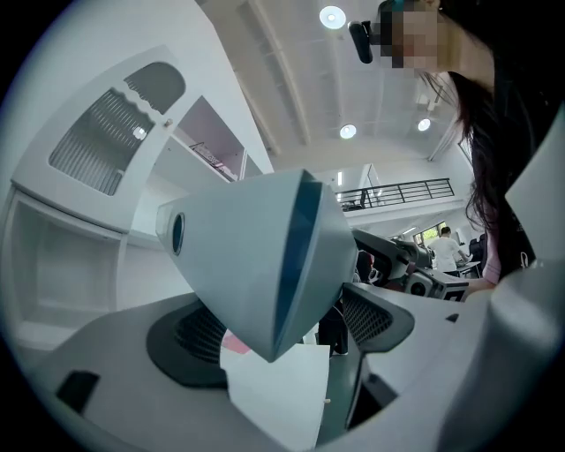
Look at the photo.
Input: Who's closer to the camera, the spot at x=398, y=186 or the spot at x=361, y=138? Reply in plain English.
Output: Going with the spot at x=398, y=186.
Input: Checking: how far is the spot at x=210, y=126 from the spot at x=398, y=186? In meters, please. Reply in plain English.
Output: Around 6.14 m.
Input: Camera-to-spot at x=357, y=151 range? In meters, please. Reply in plain English.
Output: I'd estimate 5.13 m.
Input: I'd like to know the distance between the spot at x=301, y=108 and the spot at x=357, y=151. In meters, please. Reply in plain English.
Output: approx 3.04 m
Input: depth from camera for the spot at x=210, y=126
In meters, please. Reply in plain English.
Output: 0.58 m from the camera.
Input: Camera distance of the spot at x=307, y=154? In meters, please. Reply in plain English.
Output: Roughly 5.78 m from the viewpoint.
Input: Estimate depth: the spot at x=301, y=108. In meters, please. Reply in plain English.
Output: Close to 4.01 m.
